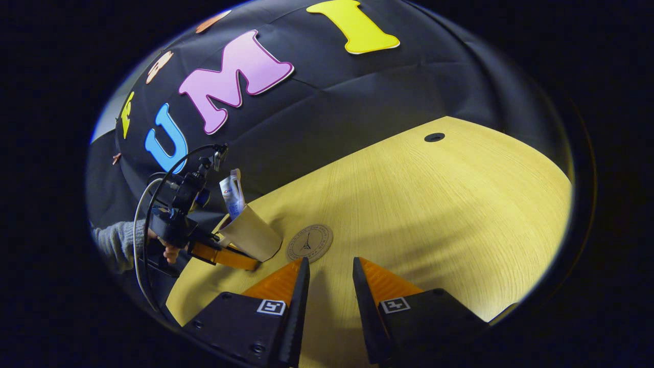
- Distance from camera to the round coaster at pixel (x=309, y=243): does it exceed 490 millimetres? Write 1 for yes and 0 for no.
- 0
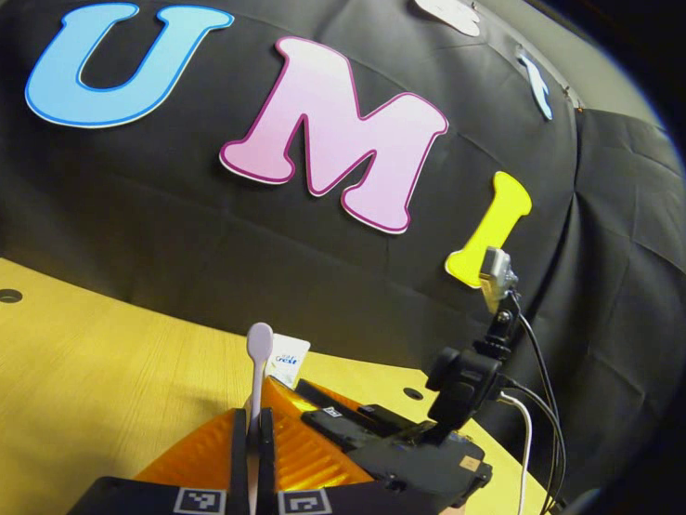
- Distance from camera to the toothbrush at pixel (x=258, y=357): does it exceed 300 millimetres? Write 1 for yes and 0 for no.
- 0
